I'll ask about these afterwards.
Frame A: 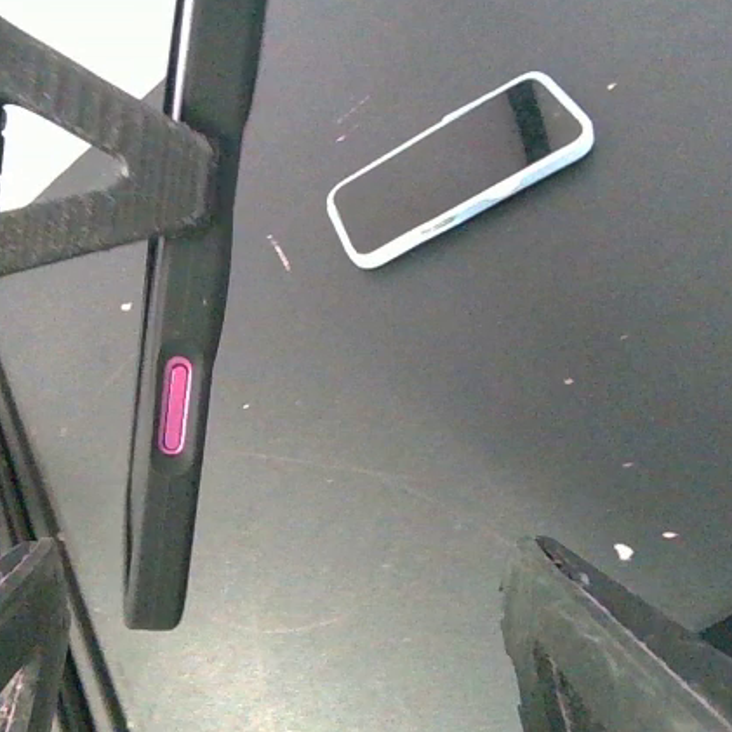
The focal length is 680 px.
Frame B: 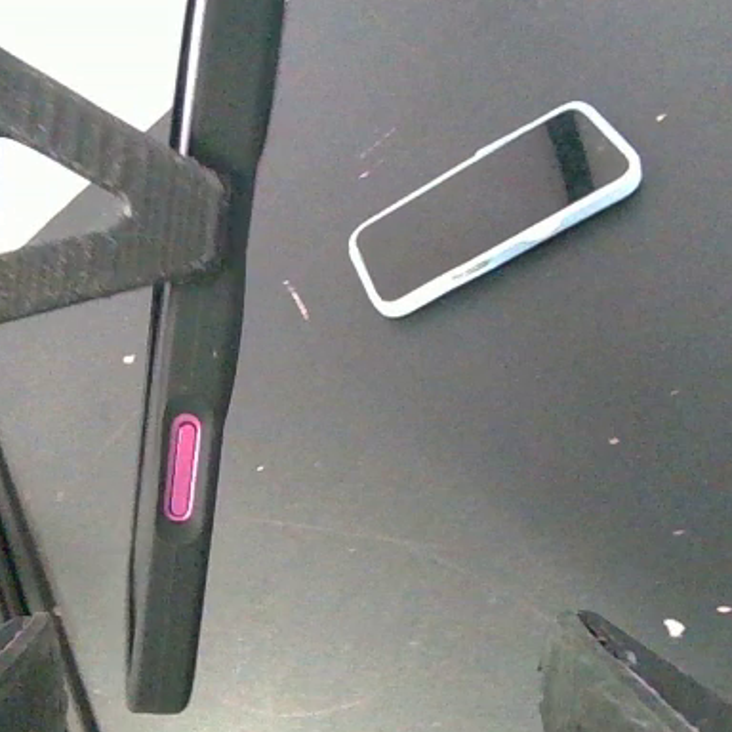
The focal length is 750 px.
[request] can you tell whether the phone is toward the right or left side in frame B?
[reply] right
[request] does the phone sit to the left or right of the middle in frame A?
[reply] right
